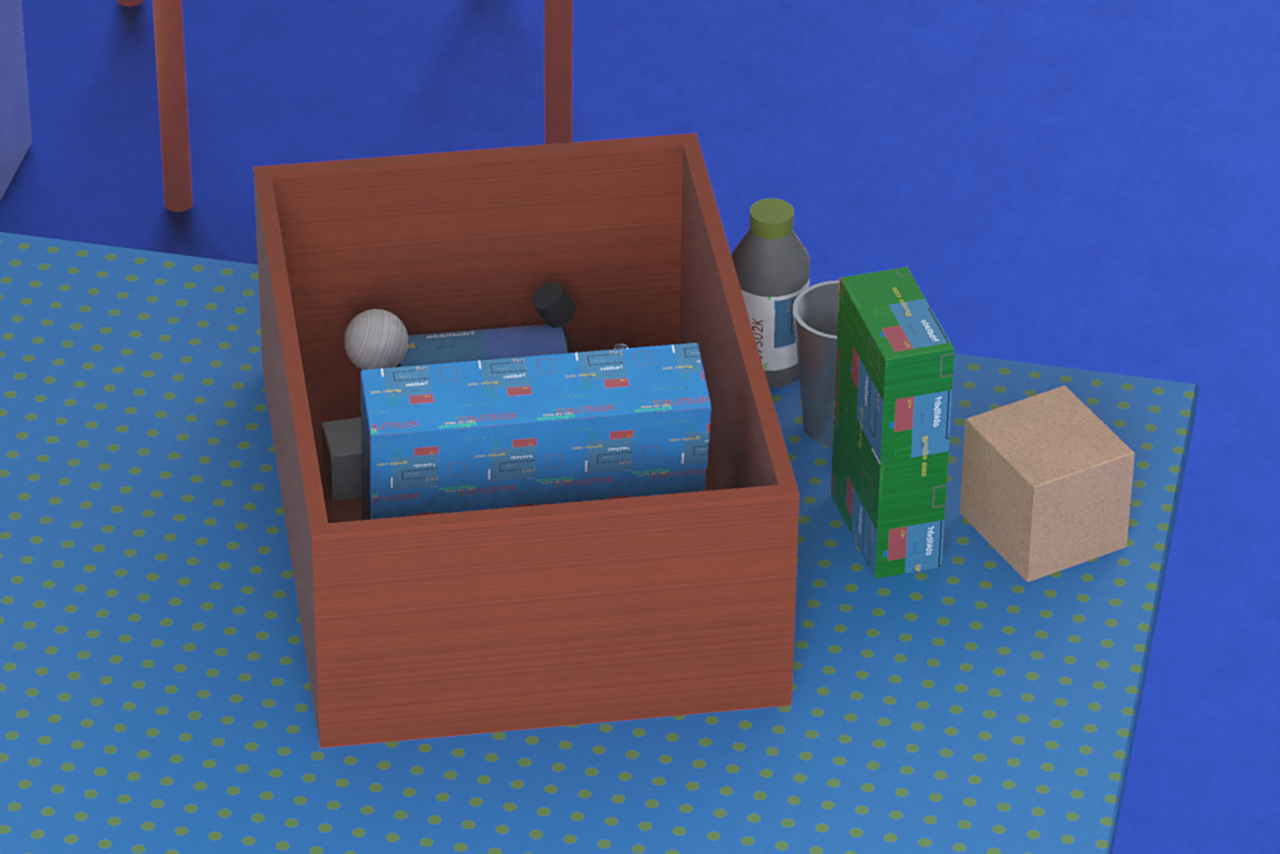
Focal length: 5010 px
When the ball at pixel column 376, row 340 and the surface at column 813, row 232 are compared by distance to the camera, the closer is the ball at pixel column 376, row 340.
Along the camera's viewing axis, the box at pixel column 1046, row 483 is 3.2 metres out.
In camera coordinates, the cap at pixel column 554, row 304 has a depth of 3.4 metres.
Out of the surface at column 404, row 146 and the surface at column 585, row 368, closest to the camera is the surface at column 585, row 368.
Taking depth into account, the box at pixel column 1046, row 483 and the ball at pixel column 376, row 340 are 0.5 metres apart.
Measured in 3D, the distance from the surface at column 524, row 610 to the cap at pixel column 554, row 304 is 0.3 metres.
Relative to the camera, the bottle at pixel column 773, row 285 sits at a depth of 3.4 metres.
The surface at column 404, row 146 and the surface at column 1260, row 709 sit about 1.2 metres from each other.
